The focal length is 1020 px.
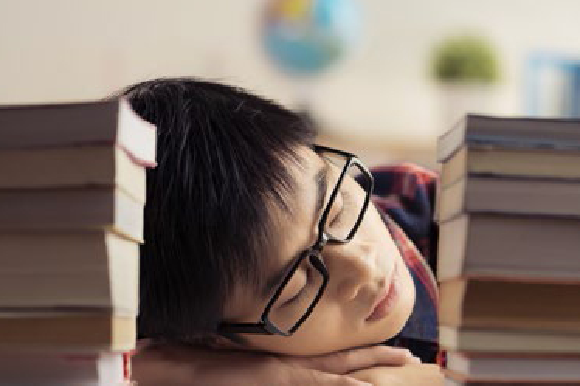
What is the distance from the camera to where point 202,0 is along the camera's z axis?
12.0 feet

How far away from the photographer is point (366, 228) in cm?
104

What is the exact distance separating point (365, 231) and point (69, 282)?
0.54 metres

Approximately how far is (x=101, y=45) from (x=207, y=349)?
2709 mm

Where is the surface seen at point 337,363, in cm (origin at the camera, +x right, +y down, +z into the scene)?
(5, 17, 102)

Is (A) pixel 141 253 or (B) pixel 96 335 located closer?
(B) pixel 96 335

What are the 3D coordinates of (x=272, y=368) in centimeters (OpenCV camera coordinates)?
(-2, 17, 98)

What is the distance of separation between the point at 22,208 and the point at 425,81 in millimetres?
3305

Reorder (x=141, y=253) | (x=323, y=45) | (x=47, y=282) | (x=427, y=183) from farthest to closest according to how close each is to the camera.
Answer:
1. (x=323, y=45)
2. (x=427, y=183)
3. (x=141, y=253)
4. (x=47, y=282)

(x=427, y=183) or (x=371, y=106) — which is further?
(x=371, y=106)

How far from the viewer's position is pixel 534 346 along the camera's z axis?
0.54 metres

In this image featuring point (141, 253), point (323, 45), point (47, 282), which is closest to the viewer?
point (47, 282)

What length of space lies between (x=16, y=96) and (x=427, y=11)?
151 centimetres

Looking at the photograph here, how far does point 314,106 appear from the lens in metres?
3.65

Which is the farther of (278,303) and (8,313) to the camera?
(278,303)

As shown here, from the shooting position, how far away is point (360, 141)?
3494mm

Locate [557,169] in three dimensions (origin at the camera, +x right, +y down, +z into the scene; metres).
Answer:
(0.14, -0.01, 0.54)

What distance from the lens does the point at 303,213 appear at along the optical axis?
0.92 m

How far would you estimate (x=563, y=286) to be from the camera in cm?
54

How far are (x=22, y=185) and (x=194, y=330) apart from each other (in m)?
0.46

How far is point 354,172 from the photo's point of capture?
5.37 feet

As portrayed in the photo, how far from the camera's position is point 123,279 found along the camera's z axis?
55 cm

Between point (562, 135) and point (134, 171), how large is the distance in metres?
0.23
